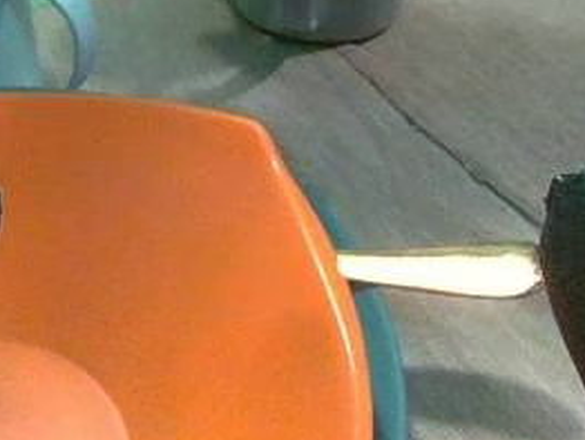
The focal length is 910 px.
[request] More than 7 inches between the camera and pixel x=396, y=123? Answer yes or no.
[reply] Yes
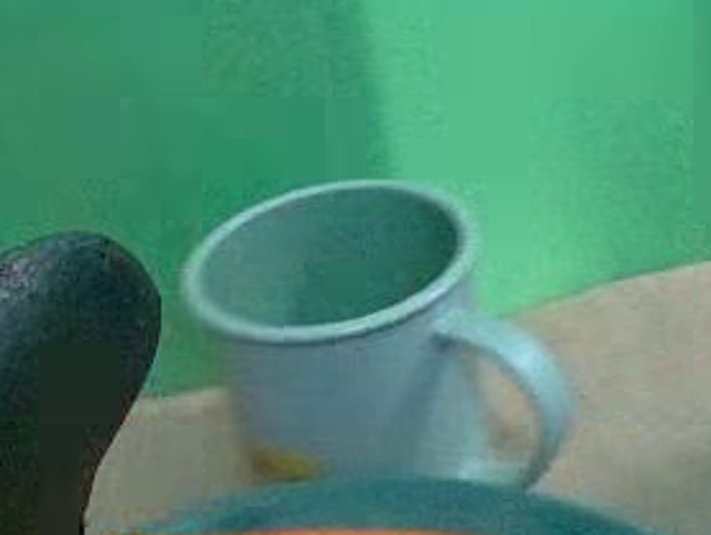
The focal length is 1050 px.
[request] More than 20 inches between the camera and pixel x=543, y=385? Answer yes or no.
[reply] No
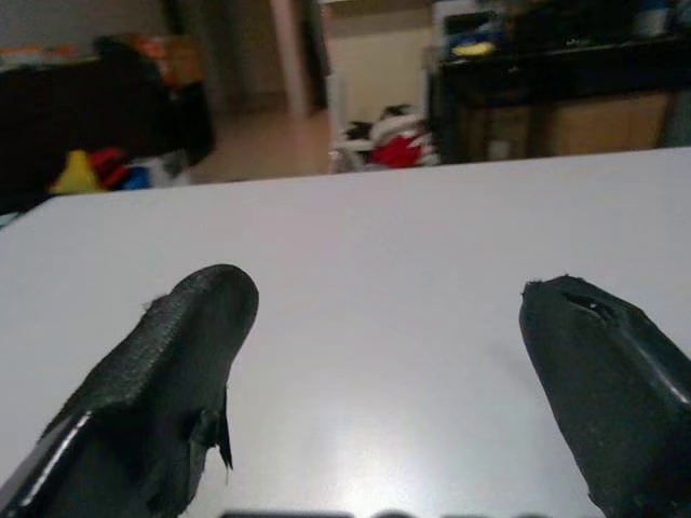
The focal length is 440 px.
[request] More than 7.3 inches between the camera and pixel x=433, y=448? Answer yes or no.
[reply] Yes
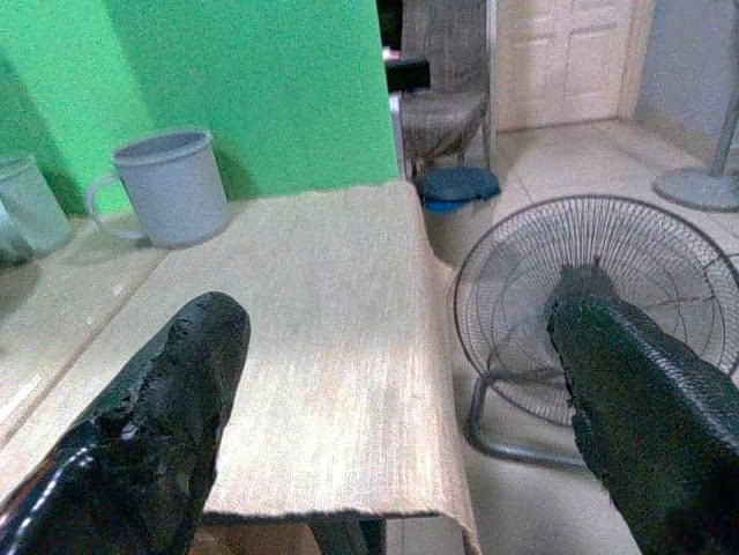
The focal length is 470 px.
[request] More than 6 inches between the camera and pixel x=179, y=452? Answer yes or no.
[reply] No
